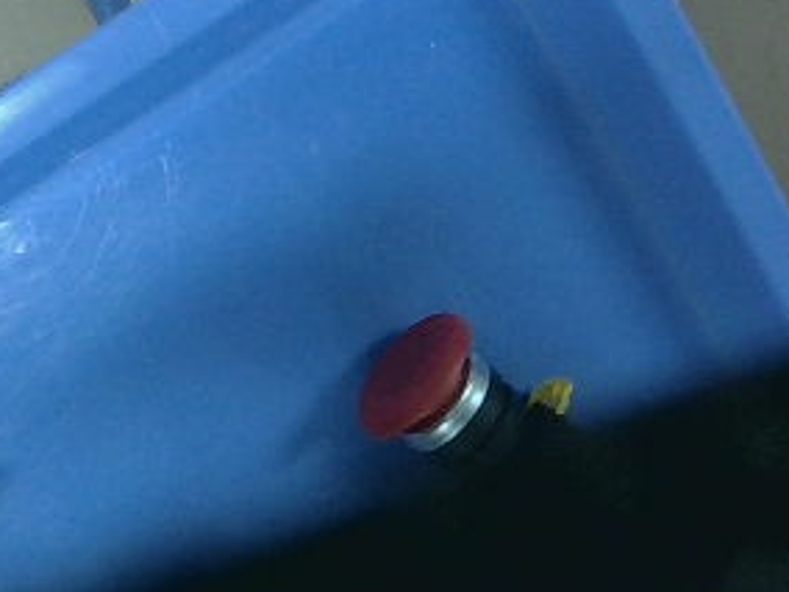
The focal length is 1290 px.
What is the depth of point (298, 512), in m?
0.350
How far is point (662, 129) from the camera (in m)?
0.320
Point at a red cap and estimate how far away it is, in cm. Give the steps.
Pixel: (415, 382)
Edges: (366, 430), (468, 328)
Span in pixels = √((468 − 366)² + (430 − 328)²) = 144 px
Real span ≈ 3.8 cm
Depth = focal length × real span / span in pixels = 1290 × 3.8 / 144 = 34.0 cm
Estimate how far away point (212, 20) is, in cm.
30.2
